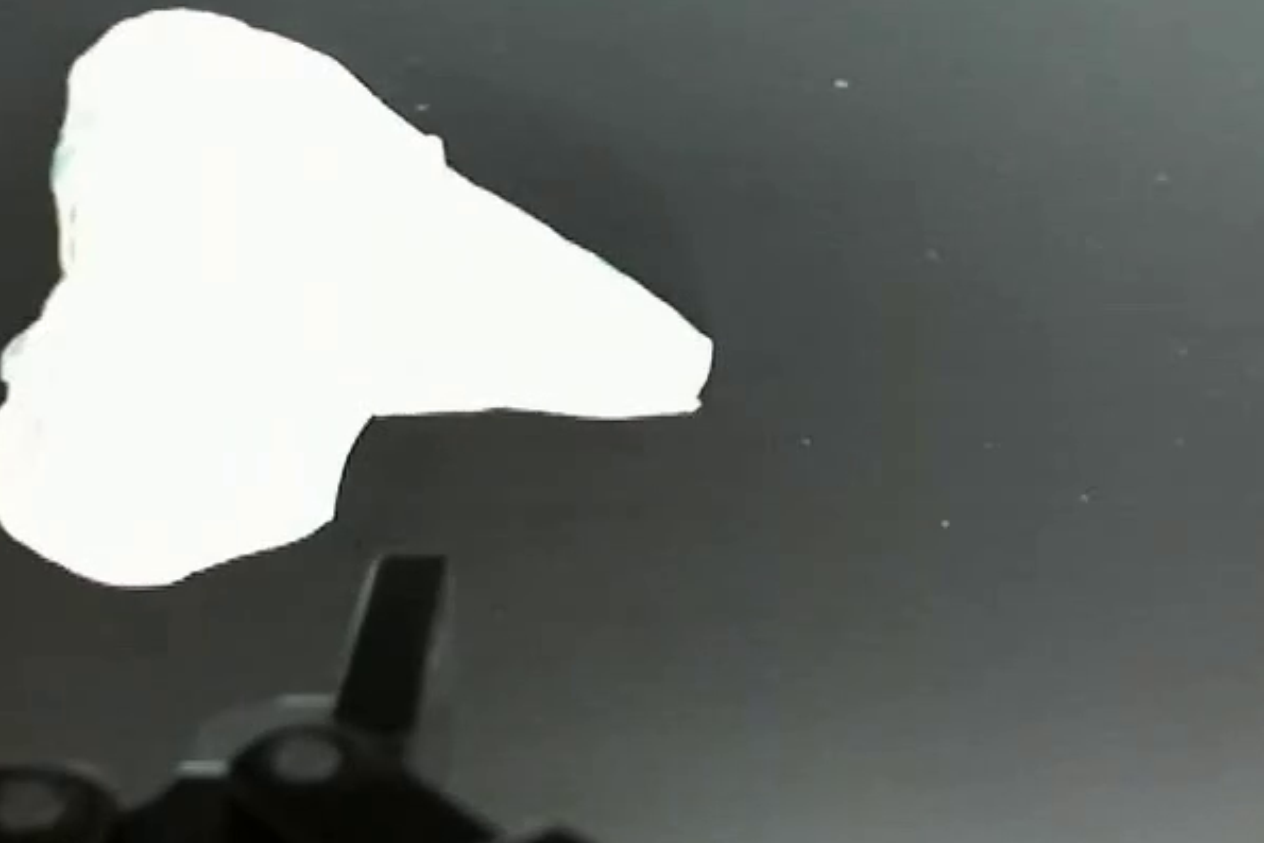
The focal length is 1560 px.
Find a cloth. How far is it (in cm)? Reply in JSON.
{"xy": [217, 308], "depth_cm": 46.3}
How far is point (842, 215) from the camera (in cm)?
46.8
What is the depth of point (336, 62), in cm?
44.5
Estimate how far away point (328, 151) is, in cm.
43.6
